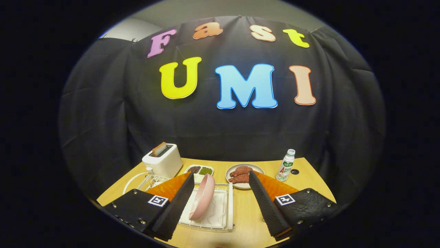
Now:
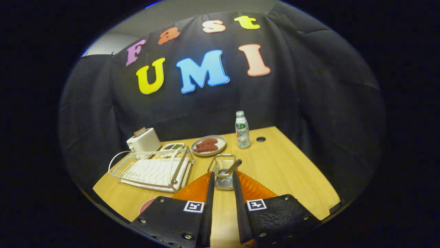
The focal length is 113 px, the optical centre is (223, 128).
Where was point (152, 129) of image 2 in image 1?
[175, 147]
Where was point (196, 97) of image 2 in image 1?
[233, 116]
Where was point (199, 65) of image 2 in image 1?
[245, 79]
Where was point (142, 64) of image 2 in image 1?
[168, 59]
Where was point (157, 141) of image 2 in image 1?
[179, 159]
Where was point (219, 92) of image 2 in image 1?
[260, 115]
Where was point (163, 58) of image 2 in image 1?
[199, 58]
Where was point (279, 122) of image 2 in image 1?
[307, 154]
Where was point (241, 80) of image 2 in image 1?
[286, 107]
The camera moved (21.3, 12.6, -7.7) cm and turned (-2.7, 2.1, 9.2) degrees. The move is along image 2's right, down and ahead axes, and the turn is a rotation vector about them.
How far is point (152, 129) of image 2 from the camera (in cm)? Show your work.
Same point in image 1: (175, 147)
Lens distortion: too large to triangulate
Estimated depth ≈ 66.6 cm
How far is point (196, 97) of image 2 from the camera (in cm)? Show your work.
Same point in image 1: (233, 116)
Lens distortion: too large to triangulate
Estimated depth ≈ 72.7 cm
